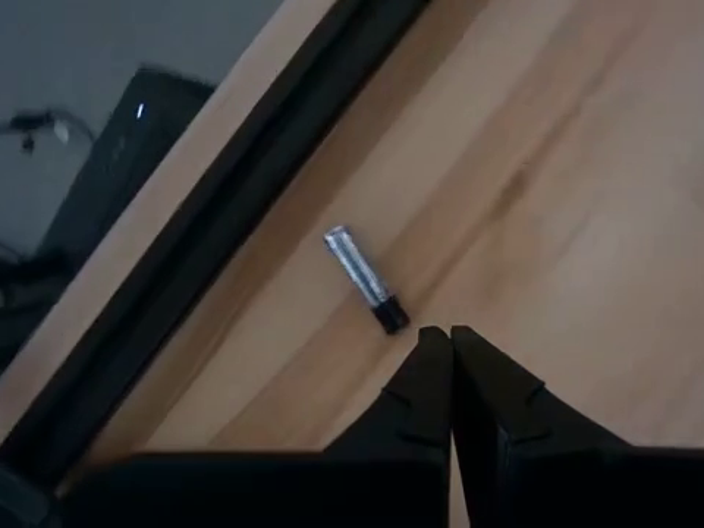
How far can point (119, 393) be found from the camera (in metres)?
0.177

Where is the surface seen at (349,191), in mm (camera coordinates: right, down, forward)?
(0, -26, 172)

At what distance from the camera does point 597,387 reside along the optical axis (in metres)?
0.167

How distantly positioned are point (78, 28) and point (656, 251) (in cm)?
120.6

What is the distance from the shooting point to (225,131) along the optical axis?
17.4cm

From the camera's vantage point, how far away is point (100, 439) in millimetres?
186

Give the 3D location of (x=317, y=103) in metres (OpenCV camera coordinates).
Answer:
(-0.011, -0.053, 0.159)

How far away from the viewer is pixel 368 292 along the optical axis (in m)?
0.170

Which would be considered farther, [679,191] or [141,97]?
[141,97]

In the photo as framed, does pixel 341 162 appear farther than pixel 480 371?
Yes

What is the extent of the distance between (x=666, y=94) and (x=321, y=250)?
0.136 meters

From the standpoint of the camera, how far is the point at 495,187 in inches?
6.59

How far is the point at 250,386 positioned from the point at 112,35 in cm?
109.7

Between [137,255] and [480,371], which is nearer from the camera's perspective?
[480,371]

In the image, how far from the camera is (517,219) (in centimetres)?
16.7

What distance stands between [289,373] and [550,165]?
0.400 feet

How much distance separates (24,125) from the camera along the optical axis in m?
1.060

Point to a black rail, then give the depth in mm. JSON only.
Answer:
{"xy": [219, 250], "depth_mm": 168}
